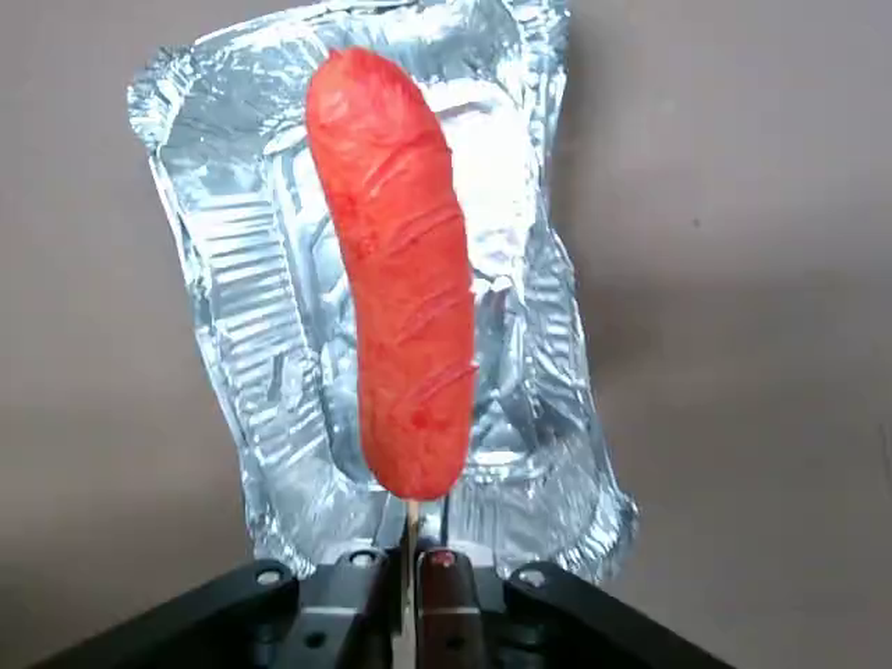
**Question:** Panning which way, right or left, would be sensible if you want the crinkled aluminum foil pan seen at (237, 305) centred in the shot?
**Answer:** Left.

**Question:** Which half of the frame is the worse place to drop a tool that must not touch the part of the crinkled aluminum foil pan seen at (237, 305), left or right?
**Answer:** Left.

